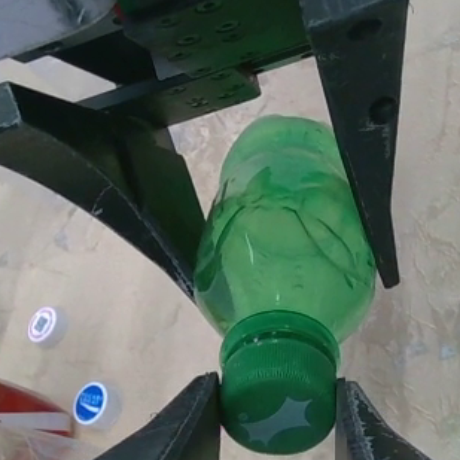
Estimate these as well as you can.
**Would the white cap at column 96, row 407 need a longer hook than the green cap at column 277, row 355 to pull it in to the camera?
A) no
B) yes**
B

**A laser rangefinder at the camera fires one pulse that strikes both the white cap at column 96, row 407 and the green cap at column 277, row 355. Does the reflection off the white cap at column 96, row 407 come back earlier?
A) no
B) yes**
A

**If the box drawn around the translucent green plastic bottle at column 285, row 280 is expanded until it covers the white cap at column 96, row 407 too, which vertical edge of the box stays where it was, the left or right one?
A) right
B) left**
A

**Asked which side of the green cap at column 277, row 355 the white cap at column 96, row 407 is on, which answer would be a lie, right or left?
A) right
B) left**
A

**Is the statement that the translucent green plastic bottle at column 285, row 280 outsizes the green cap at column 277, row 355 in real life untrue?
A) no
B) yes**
A

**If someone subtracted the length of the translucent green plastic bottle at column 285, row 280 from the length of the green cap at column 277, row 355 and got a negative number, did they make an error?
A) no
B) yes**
A

